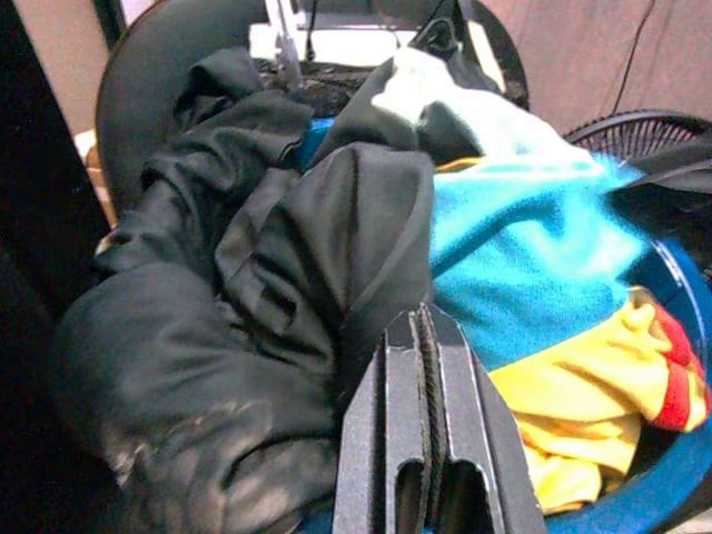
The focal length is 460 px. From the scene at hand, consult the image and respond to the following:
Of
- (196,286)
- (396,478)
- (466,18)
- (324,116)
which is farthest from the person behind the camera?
(466,18)

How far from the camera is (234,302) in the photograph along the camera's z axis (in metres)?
0.21

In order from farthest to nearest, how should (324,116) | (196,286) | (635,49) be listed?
(635,49), (324,116), (196,286)

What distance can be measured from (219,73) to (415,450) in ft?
0.94

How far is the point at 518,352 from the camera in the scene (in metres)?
0.16

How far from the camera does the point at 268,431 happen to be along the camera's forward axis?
0.15 meters

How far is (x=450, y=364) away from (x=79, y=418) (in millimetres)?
158

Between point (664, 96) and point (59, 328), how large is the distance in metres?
0.81

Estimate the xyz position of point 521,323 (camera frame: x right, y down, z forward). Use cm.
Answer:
(5.8, 1.9, 15.6)

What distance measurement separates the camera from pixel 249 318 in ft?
0.68

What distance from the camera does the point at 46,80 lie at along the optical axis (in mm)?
275

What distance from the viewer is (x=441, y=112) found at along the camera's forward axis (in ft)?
0.55

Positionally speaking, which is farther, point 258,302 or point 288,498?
point 258,302

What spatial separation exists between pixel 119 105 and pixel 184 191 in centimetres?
15.2

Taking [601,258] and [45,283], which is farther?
[45,283]

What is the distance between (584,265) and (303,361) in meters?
0.12

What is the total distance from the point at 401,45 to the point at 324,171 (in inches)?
8.77

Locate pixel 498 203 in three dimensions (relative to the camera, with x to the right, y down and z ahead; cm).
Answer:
(4.8, -2.2, 15.0)

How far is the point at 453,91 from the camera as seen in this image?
174 millimetres

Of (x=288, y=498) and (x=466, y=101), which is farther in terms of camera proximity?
(x=466, y=101)

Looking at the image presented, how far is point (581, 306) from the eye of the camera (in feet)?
0.50

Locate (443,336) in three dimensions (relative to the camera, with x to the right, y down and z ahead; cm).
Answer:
(1.7, 1.4, 9.0)

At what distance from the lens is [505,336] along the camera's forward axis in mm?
159
